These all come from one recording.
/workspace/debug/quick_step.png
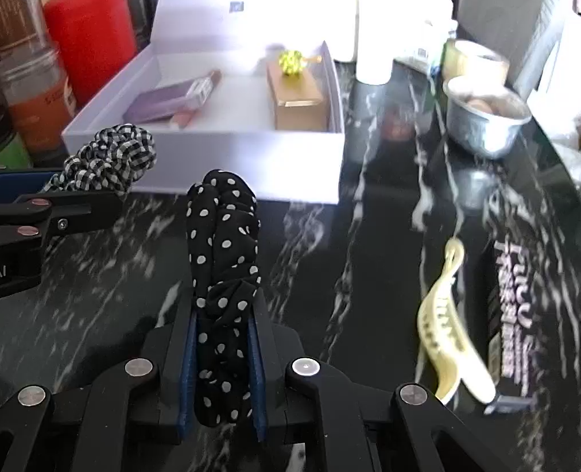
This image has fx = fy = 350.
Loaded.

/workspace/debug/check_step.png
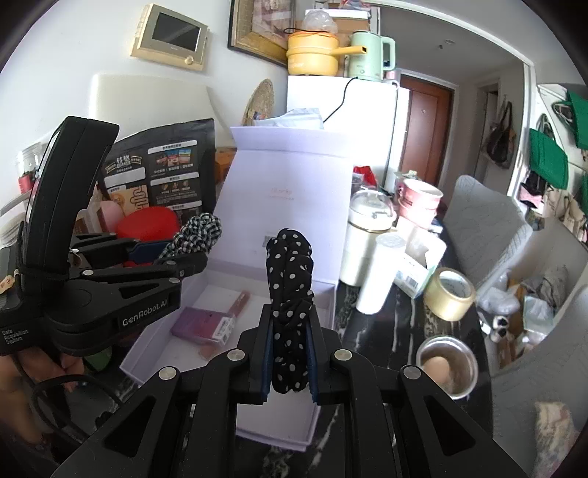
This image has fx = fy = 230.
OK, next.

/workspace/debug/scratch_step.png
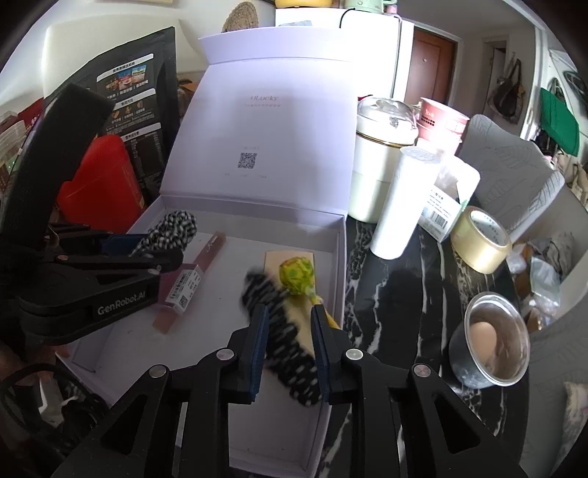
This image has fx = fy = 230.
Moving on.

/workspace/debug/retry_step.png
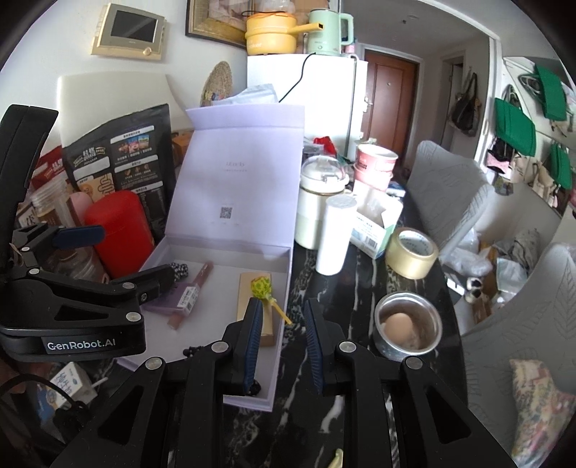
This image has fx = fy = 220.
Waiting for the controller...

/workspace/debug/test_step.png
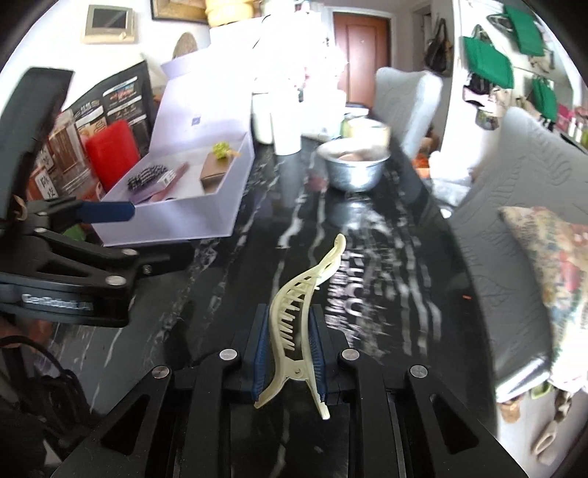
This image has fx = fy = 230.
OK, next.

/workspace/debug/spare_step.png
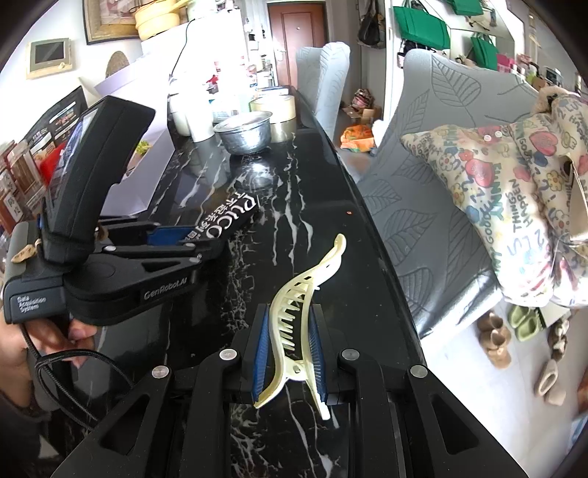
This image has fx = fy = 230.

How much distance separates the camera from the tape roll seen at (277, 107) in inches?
Approximately 16.3 inches
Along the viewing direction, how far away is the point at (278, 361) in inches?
Approximately 4.0 inches
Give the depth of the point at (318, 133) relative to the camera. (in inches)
Approximately 14.8 inches
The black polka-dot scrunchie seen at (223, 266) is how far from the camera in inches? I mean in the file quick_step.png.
Approximately 4.4 inches
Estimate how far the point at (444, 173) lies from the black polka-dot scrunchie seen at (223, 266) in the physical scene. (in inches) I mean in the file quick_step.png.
Approximately 10.1 inches
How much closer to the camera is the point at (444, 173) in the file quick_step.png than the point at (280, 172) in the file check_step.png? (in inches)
3.0 inches
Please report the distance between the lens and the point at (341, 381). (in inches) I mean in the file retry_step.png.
Approximately 2.6 inches
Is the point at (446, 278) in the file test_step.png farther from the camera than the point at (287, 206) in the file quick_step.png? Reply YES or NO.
NO
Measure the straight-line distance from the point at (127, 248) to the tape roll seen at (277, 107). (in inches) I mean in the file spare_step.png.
Approximately 17.2 inches
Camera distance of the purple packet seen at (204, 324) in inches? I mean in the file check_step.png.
Approximately 11.0 inches
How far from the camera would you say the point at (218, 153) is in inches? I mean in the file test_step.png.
Approximately 12.1 inches
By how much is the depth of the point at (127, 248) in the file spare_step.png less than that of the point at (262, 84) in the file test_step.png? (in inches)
9.5 inches
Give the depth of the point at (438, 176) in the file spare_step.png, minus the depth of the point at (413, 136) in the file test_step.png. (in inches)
-9.4 inches
